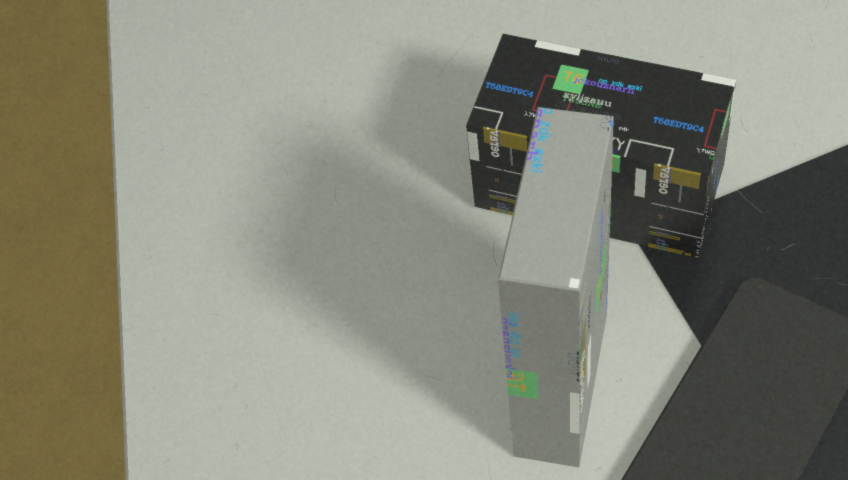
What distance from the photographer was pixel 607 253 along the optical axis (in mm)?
693

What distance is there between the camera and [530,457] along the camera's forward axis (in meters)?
0.710

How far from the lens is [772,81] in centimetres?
82.8

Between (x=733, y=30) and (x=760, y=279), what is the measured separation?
0.179 meters

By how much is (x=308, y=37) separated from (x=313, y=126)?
69 mm

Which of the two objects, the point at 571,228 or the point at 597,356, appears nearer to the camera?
the point at 571,228

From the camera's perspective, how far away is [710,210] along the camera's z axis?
0.774 m

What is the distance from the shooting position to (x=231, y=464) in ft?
2.383

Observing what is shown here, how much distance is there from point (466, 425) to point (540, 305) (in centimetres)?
16.0

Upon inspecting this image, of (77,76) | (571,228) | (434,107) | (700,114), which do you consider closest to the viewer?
(571,228)

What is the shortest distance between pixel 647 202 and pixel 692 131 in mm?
44

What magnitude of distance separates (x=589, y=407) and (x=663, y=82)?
0.557ft

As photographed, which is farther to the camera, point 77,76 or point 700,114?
point 77,76

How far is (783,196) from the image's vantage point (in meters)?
0.782

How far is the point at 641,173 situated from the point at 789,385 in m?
0.128

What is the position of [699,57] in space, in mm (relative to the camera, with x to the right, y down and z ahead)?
(161, -107, 843)

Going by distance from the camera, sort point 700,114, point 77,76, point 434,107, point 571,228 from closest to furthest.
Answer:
point 571,228, point 700,114, point 434,107, point 77,76

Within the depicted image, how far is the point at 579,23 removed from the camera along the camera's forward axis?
2.838 ft

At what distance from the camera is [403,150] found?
2.706ft

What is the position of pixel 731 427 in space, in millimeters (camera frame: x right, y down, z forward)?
(150, 91, 702)

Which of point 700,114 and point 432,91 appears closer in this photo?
point 700,114

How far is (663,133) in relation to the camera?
71.9cm

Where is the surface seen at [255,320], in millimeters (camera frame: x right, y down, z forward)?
(-90, 43, 771)
